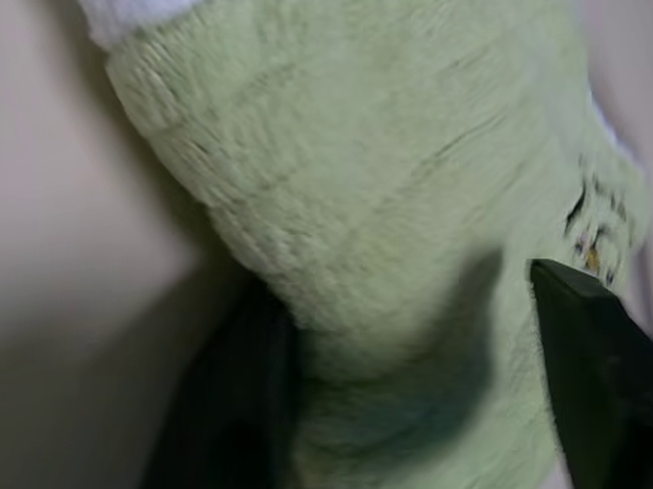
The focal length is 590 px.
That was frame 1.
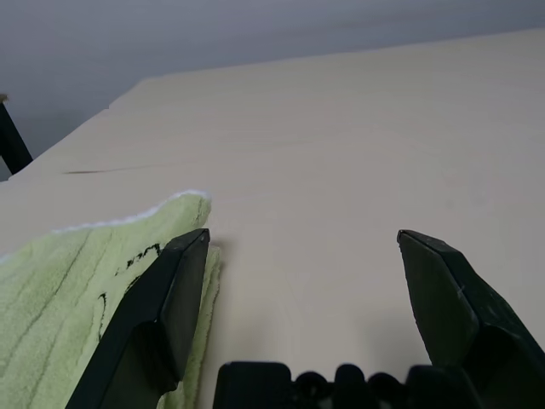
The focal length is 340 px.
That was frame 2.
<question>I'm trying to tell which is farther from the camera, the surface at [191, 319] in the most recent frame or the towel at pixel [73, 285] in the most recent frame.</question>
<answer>the towel at pixel [73, 285] in the most recent frame</answer>
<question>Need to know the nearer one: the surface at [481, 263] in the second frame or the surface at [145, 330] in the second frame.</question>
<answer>The surface at [145, 330] in the second frame sits closer.</answer>
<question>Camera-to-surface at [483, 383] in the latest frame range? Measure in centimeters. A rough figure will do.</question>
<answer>Somewhere near 8 cm.</answer>
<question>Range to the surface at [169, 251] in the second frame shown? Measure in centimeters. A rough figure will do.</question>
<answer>I'd estimate 10 cm.</answer>
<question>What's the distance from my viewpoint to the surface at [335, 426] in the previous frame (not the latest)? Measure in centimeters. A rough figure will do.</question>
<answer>Looks like 10 cm.</answer>
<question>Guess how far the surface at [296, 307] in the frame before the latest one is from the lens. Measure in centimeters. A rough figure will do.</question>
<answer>It's roughly 10 cm from the lens.</answer>
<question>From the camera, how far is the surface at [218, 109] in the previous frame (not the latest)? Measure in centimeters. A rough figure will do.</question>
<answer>Looks like 10 cm.</answer>
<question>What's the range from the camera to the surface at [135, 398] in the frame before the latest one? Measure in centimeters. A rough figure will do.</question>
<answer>About 12 cm.</answer>
